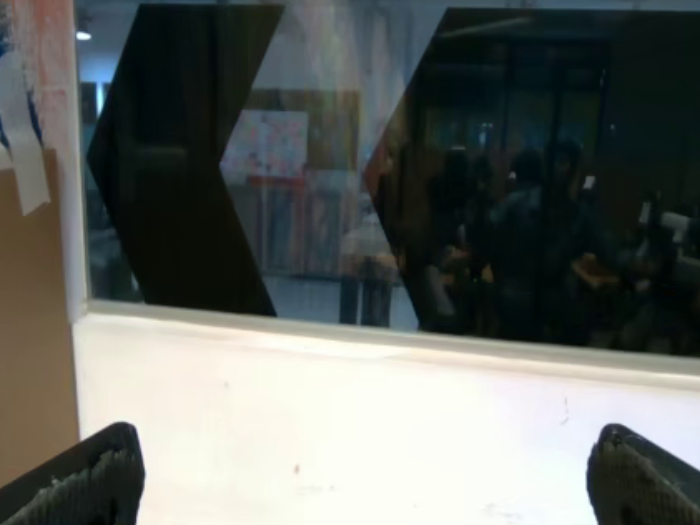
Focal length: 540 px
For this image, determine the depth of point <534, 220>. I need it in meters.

Roughly 0.666 m

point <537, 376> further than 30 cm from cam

Yes

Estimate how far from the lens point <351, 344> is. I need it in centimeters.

Roughly 72.8 cm

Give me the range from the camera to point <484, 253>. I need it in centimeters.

Roughly 68.8 cm

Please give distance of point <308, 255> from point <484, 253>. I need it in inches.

Roughly 9.2 in

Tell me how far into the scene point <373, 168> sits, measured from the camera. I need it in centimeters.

Roughly 69.9 cm

